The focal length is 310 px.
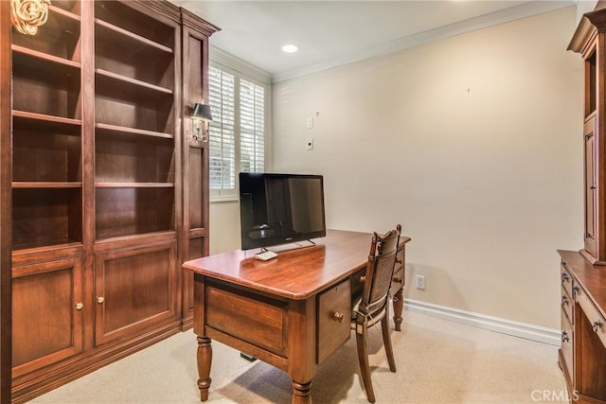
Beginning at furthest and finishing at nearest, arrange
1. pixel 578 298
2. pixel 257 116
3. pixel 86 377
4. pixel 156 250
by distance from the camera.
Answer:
1. pixel 257 116
2. pixel 156 250
3. pixel 86 377
4. pixel 578 298

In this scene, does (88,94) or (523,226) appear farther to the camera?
(523,226)

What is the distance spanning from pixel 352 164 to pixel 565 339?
7.57ft

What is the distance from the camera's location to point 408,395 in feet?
6.09

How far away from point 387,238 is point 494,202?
1604 mm

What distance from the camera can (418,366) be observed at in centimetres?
217

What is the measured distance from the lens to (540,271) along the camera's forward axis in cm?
254

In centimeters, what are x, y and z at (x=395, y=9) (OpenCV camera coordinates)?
(78, -162, 257)

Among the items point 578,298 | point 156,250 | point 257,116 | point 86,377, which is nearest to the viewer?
point 578,298

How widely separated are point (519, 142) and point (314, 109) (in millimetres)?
2152

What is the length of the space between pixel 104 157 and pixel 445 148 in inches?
117

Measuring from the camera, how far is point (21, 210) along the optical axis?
78.9 inches

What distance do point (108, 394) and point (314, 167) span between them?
2.83m

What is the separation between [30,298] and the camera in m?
1.84

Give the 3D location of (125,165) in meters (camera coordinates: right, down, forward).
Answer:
(-1.48, -0.31, 2.54)

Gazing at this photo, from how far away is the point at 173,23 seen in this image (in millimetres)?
2514

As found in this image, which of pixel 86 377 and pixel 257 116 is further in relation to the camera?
pixel 257 116

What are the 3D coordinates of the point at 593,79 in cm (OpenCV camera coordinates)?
(201, -84, 211)

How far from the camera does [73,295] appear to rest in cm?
201

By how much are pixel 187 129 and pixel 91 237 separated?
1126 millimetres

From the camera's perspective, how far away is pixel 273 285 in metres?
1.40

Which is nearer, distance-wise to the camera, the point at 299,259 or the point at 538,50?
the point at 299,259

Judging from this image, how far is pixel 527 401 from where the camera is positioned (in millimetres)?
1814
